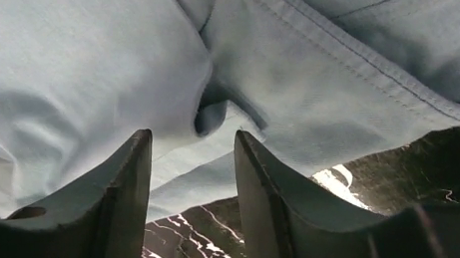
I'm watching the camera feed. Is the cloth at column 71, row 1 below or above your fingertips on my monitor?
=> The cloth at column 71, row 1 appears above the fingertips in the photo.
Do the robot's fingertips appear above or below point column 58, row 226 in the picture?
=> The robot's fingertips appear above point column 58, row 226 in the picture.
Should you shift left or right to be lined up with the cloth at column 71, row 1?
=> It's left for the cloth at column 71, row 1.
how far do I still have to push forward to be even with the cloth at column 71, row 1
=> Around 2.2 inches to go.
